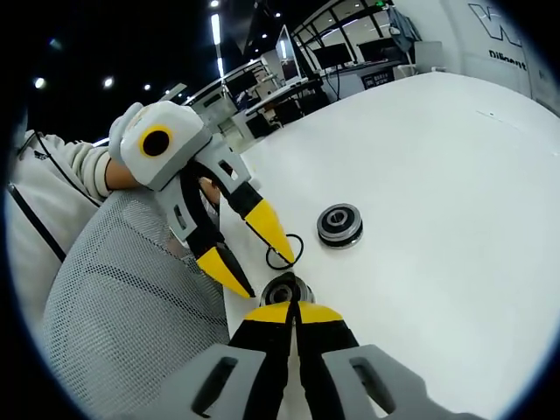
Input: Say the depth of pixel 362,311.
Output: Looks like 4.5 in.
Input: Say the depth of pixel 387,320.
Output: Looks like 4.0 in.
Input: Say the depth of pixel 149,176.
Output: Looks like 4.9 in.
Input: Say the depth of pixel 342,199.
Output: Looks like 8.2 in.
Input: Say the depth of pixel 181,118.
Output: Looks like 4.4 in.
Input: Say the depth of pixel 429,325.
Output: Looks like 3.2 in.
